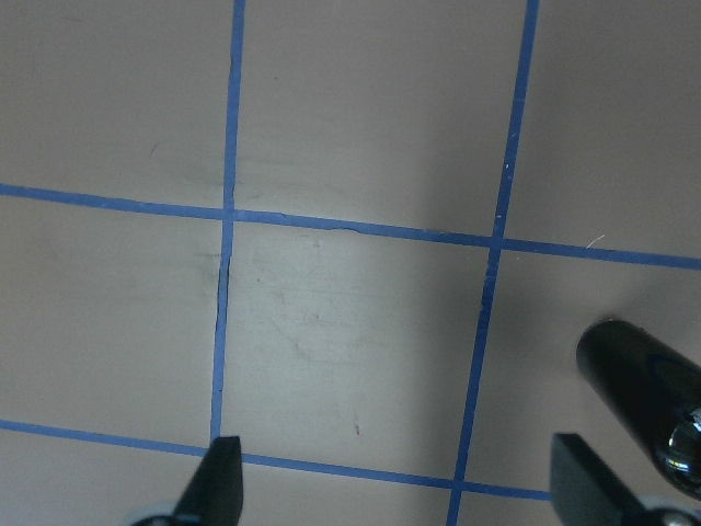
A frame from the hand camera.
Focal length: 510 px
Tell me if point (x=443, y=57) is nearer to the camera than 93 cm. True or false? True.
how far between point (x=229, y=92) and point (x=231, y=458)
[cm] 37.2 cm.
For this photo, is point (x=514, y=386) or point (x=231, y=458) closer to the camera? Point (x=231, y=458).
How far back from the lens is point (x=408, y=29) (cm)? 42.0 cm.
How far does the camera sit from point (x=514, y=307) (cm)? 45.8 cm.
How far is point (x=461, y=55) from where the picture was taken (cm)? 42.2 cm.
